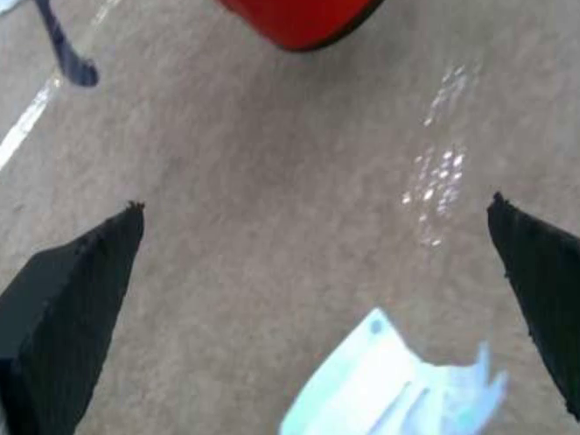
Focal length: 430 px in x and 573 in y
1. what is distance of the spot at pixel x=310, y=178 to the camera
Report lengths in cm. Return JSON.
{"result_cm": 36.0}
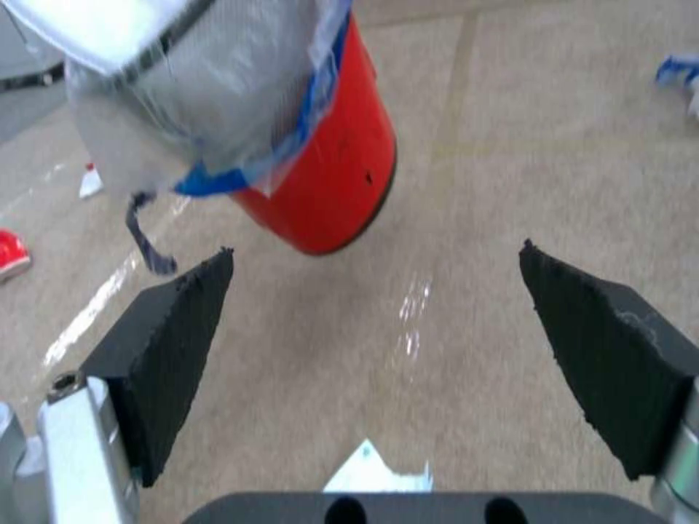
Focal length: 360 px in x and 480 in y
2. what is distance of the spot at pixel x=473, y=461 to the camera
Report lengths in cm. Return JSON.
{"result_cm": 34.4}
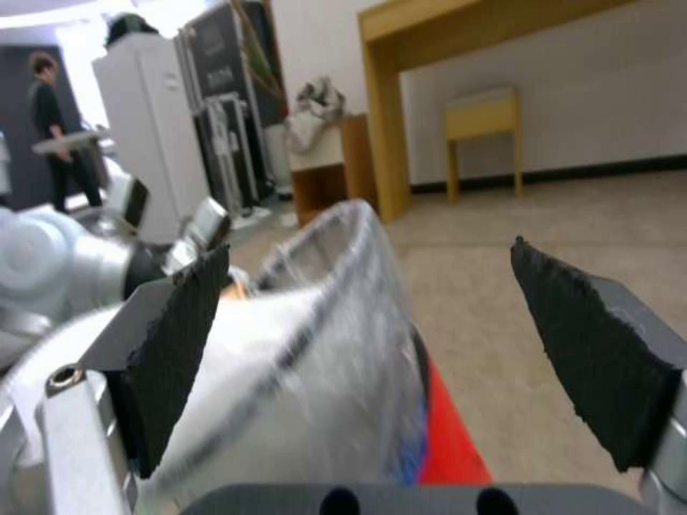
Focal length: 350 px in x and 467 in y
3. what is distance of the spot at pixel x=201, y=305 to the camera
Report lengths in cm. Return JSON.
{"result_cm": 10.3}
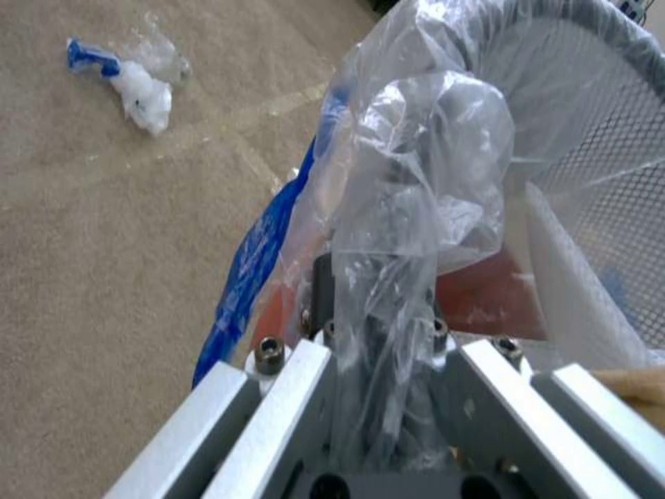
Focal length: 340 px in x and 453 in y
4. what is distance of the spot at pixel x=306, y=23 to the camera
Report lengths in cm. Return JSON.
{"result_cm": 126.6}
